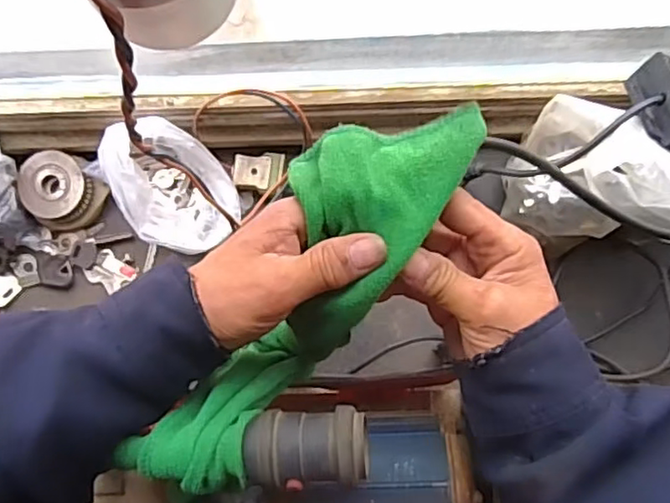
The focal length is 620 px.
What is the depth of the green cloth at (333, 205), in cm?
35.9
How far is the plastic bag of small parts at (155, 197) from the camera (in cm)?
51.5
